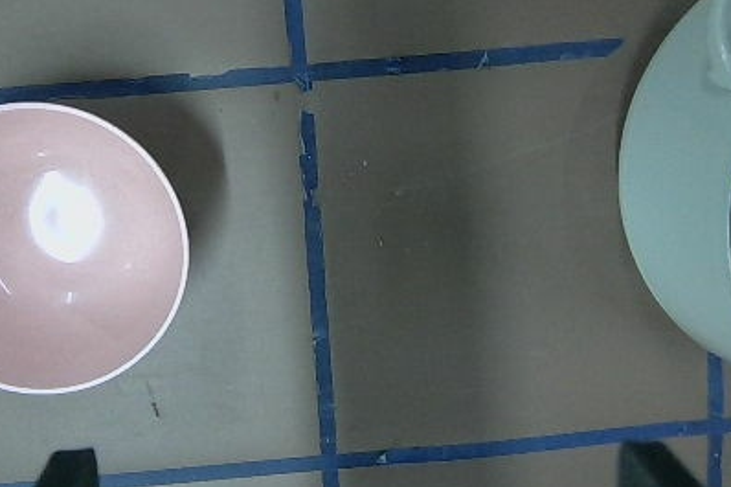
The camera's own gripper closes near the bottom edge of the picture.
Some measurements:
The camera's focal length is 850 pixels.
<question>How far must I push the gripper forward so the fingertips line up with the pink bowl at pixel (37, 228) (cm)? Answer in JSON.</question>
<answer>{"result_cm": 31.8}</answer>
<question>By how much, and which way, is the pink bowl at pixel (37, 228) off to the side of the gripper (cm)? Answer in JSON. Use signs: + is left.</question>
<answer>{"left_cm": 15.2}</answer>
